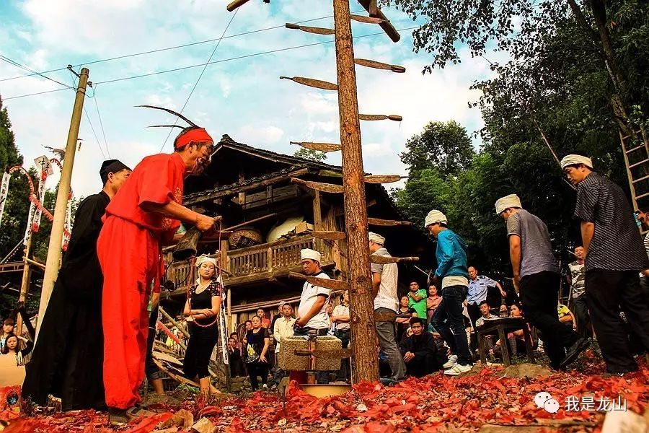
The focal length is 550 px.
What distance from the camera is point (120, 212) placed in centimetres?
346

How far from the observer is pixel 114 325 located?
3164mm

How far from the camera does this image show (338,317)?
7.33m

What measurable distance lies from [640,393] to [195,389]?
570 centimetres

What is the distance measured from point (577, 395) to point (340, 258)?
588 inches

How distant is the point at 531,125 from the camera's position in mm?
18531

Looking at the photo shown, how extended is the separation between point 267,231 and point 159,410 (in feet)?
53.1

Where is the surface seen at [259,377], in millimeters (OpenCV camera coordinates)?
(-1265, 3110, 10586)

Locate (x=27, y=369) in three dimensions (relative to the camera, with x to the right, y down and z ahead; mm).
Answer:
(-2003, 1034, 3686)

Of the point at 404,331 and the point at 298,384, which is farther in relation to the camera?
the point at 404,331

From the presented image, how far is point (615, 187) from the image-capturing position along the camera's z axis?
469 centimetres

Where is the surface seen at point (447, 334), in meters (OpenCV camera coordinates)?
(1.63, 1.56, 7.22)

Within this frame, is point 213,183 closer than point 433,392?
No

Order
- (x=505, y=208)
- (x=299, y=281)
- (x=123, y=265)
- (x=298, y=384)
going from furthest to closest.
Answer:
(x=299, y=281), (x=505, y=208), (x=298, y=384), (x=123, y=265)

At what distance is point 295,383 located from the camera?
4.38 meters

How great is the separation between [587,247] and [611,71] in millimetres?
10968

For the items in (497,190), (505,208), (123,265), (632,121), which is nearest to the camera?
(123,265)

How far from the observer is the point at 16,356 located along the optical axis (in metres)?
7.78

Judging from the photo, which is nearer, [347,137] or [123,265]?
[123,265]

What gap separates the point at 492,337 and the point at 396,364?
161 inches

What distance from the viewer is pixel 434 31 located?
16922 millimetres

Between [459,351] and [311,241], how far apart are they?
1051 centimetres

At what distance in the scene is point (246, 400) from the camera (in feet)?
15.2
